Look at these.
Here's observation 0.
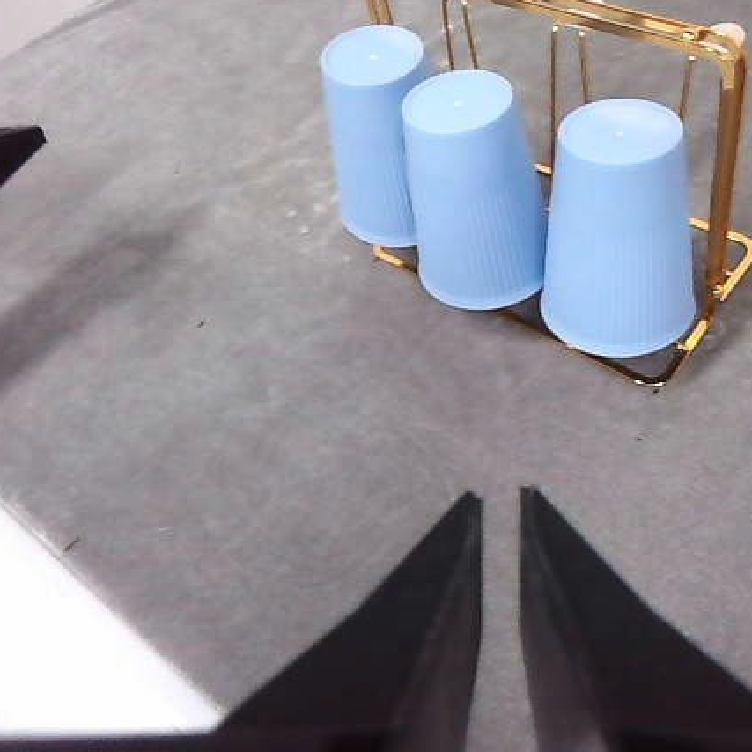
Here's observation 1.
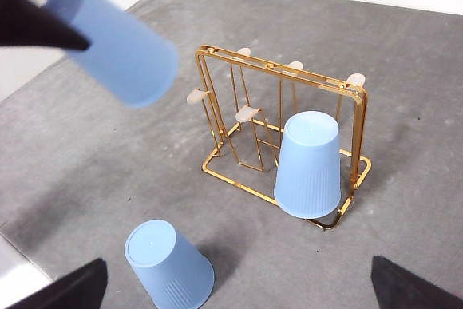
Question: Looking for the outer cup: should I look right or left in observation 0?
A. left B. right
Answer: B

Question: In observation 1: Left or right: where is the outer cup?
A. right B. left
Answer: A

